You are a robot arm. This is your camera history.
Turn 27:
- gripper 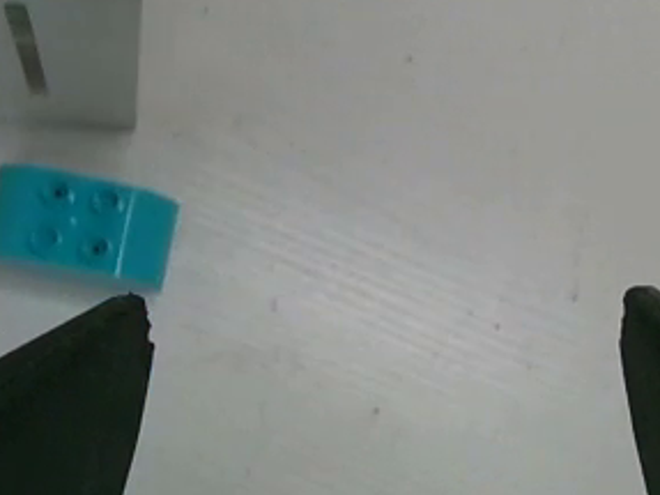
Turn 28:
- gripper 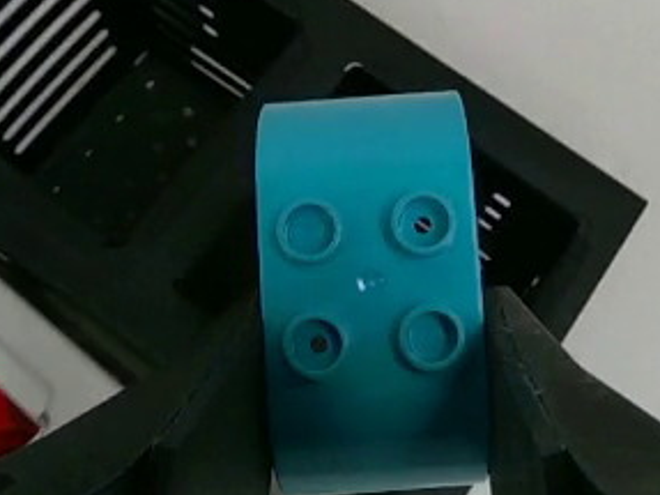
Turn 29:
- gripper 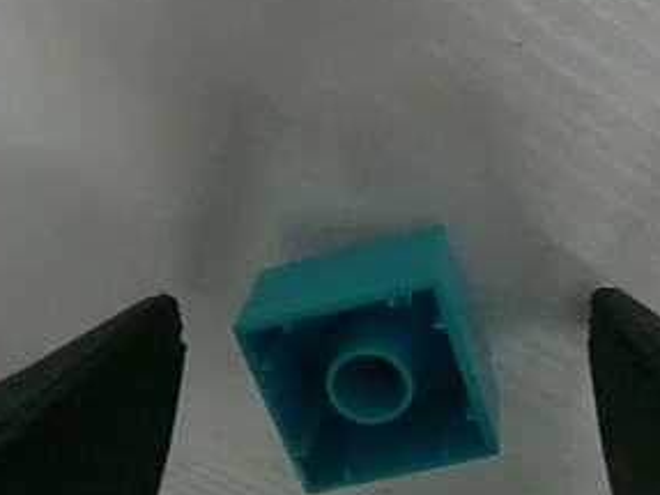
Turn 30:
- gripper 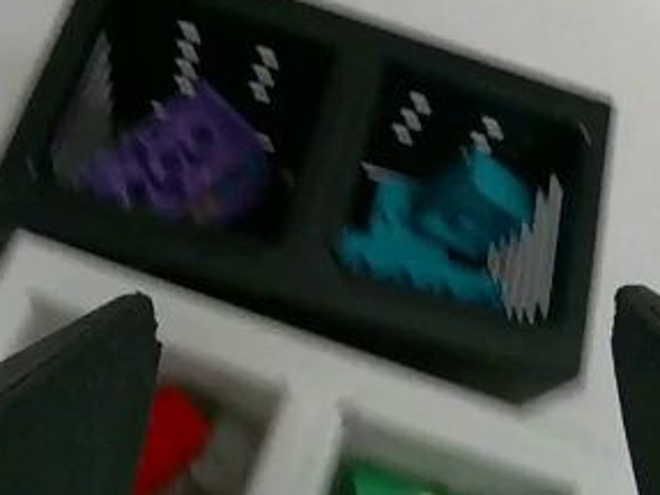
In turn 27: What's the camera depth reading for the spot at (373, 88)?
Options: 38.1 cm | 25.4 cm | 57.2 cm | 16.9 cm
38.1 cm
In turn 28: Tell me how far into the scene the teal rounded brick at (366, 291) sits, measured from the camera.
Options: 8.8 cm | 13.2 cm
13.2 cm
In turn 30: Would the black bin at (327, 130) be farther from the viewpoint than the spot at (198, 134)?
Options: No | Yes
No
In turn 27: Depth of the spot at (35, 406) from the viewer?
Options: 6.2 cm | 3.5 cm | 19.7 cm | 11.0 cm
11.0 cm
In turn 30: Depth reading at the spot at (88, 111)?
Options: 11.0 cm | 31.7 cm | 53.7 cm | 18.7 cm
31.7 cm
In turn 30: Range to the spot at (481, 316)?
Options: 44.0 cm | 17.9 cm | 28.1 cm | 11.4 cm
28.1 cm
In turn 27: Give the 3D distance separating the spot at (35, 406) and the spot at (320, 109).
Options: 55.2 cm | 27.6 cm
27.6 cm
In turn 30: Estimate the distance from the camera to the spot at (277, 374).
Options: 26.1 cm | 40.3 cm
26.1 cm
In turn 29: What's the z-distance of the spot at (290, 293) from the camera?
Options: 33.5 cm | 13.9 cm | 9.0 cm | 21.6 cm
13.9 cm
